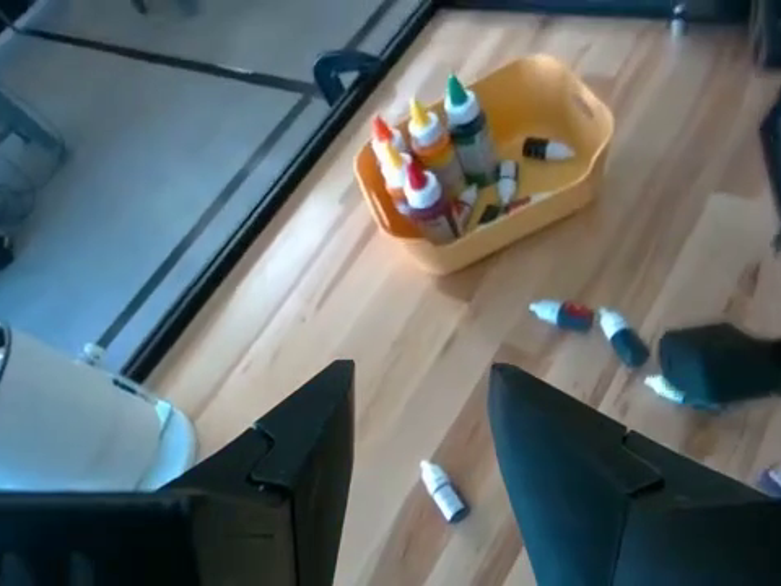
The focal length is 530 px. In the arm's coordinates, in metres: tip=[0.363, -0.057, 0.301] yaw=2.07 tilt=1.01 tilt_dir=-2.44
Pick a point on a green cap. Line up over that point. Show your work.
Green cap: pixel (456, 91)
Going straight down, the gripper lands at: (539, 585)
Error right in the picture ≈ 0.002 m
Error up in the picture ≈ 0.352 m
Picture right, in the arm's axes = (cos(yaw), sin(yaw)) = (cos(2.07), sin(2.07)) = (-0.479, 0.878)
Picture up, in the arm's axes = (-sin(yaw), cos(yaw)) = (-0.878, -0.479)
Move = error right × picture right + error up × picture up = 0.002 × (-0.479, 0.878) + 0.352 × (-0.878, -0.479) = (-0.310, -0.167) m
Goal = tip + move = (0.363, -0.057) + (-0.310, -0.167) = (0.053, -0.224) m
Length of the move = √((-0.310)² + (-0.167)²) = 0.352 m
Lined up to begin with (within 0.02 m)? 0.352 ≥ 0.02, so no
